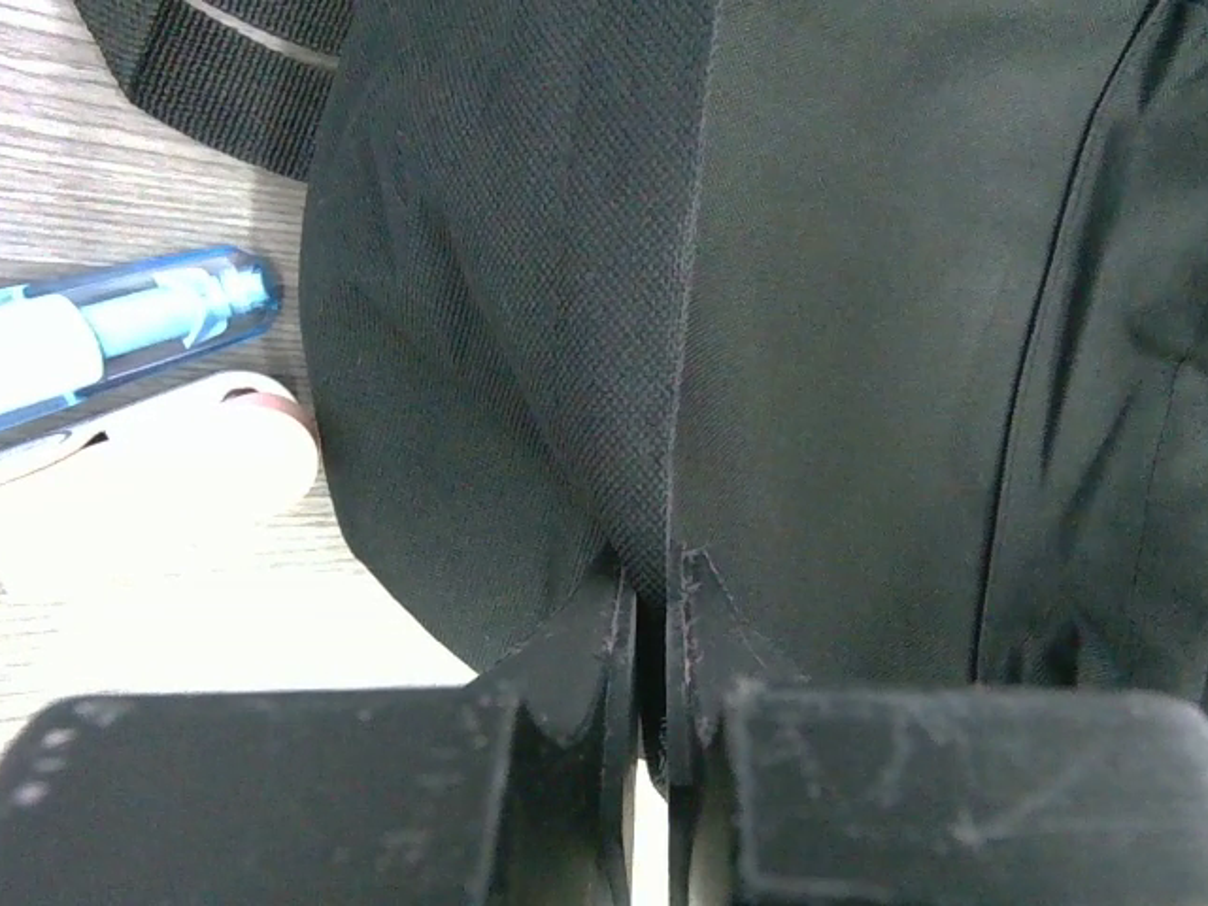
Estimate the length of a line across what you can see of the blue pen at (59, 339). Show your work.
Real size ≈ 2.4 cm
Endpoints: (45, 284), (76, 401)
Size in pixels = √((76 − 45)² + (401 − 284)²) = 121 px
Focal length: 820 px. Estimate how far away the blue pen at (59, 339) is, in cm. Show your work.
Depth = focal length × real size / size in pixels = 820 × 2.4 / 121 = 16.3 cm
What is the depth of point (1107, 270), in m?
0.239
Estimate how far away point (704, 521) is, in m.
0.199
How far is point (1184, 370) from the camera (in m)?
0.242
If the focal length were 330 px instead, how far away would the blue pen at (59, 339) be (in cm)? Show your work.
Depth = focal length × real size / size in pixels = 330 × 2.4 / 121 = 6.5 cm
